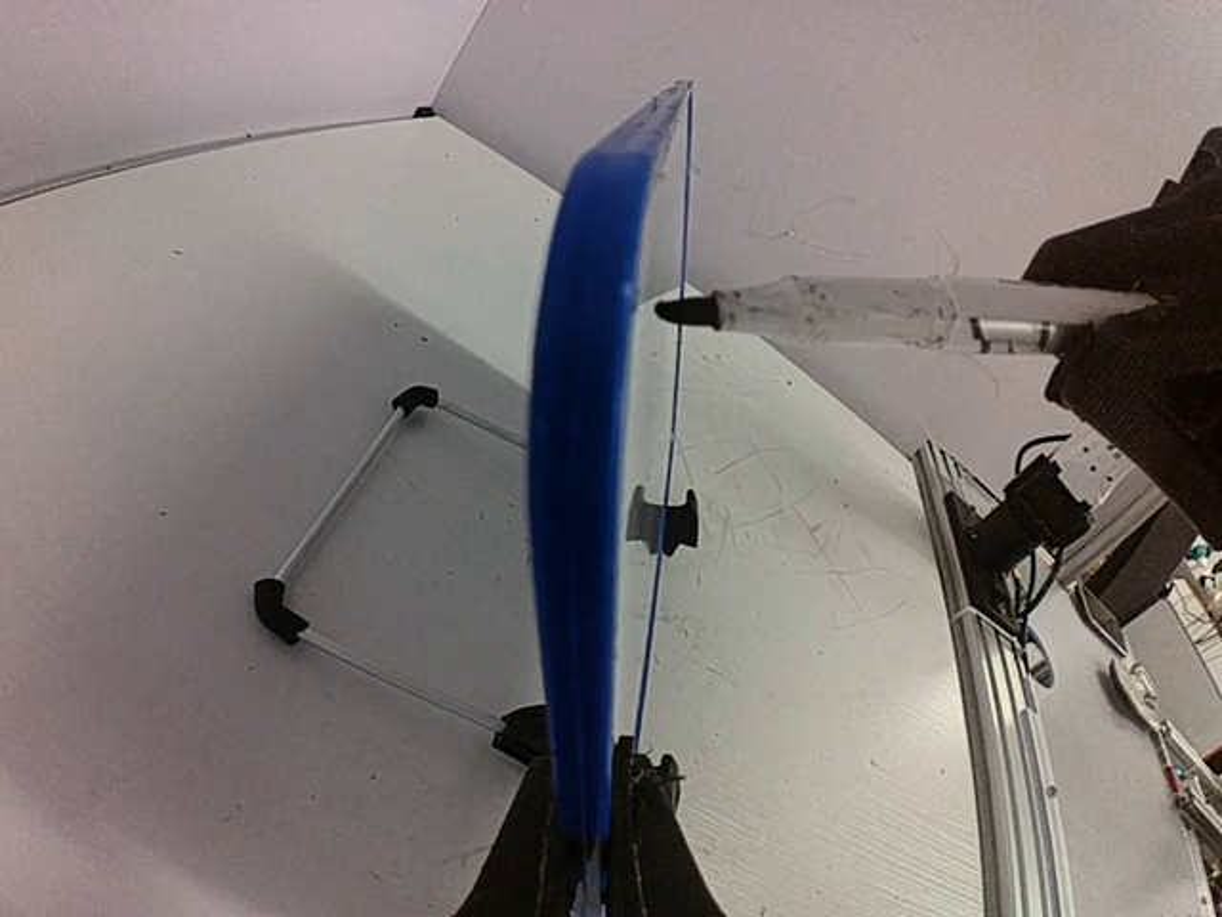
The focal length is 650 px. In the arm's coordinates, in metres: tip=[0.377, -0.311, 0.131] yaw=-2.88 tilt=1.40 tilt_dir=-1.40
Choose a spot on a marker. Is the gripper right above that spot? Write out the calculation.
Marker: pixel (940, 314)
Going straight down, the gripper lands at: (390, 904)
Error right in the picture: about 0.003 m
Error up in the picture: about 0.021 m
Picture right, in the arm's axes = (cos(yaw), sin(yaw)) = (cos(-2.88), sin(-2.88)) = (-0.966, -0.259)
Picture up, in the arm's axes = (-sin(yaw), cos(yaw)) = (0.259, -0.966)
Move = error right * picture right + error up * picture up = 0.003 * (-0.966, -0.259) + 0.021 * (0.259, -0.966) = (0.003, -0.021) m
New position = tip + move = (0.377, -0.311) + (0.003, -0.021) = (0.380, -0.332) m
Length of the move = sqrt(0.003^2 + (-0.021)^2) = 0.021 m
Lined up (within 0.02 m)? 0.021 >= 0.02, so no
